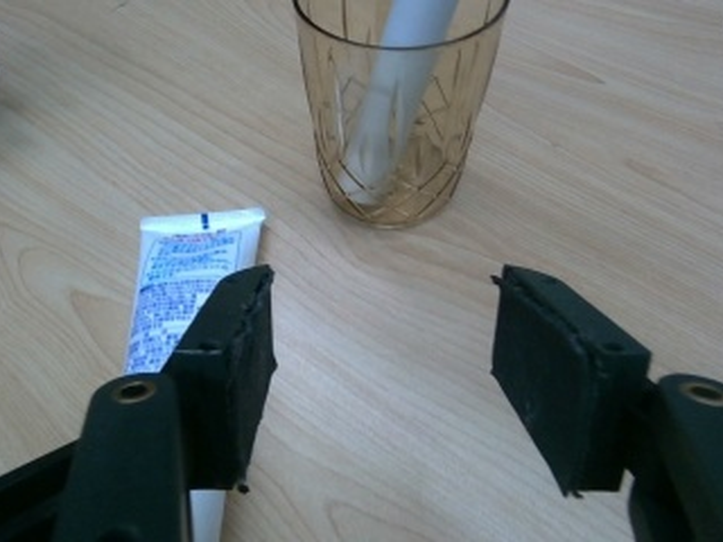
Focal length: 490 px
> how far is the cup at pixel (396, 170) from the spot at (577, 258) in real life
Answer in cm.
9.5
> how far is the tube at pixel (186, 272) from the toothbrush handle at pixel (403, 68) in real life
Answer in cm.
11.9
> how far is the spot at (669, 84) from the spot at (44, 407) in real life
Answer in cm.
36.7
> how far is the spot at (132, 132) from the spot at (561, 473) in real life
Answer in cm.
28.8
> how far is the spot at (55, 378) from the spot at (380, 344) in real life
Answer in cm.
14.0
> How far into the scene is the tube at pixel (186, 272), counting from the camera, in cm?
20.6
